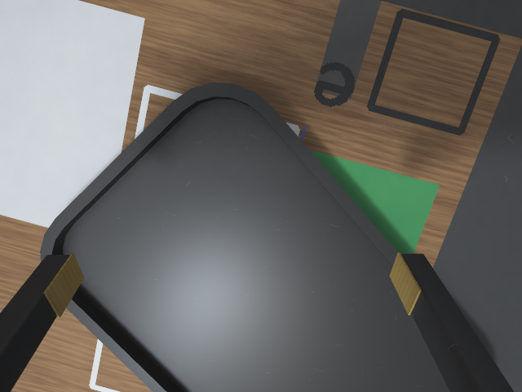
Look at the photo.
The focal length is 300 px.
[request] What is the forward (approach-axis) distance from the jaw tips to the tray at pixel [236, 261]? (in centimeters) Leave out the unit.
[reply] 4
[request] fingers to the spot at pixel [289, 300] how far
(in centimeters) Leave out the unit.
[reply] 7
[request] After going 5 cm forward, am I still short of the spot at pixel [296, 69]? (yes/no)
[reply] Yes
